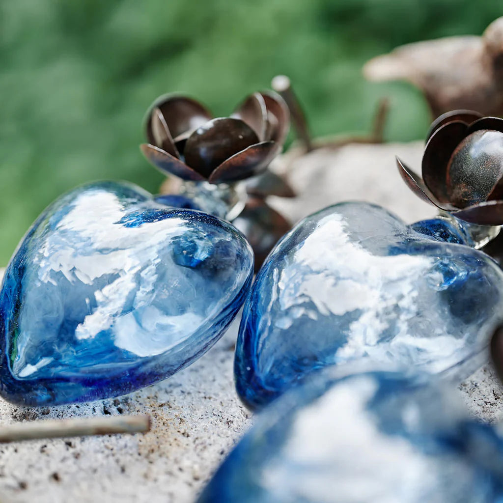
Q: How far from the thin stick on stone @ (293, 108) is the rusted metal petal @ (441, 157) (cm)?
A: 12.0
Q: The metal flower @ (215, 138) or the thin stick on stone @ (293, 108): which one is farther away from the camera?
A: thin stick on stone
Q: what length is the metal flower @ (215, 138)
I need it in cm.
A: 4.8
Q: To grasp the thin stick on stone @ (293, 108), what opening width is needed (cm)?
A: 0.5
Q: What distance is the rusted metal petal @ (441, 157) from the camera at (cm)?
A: 28.7
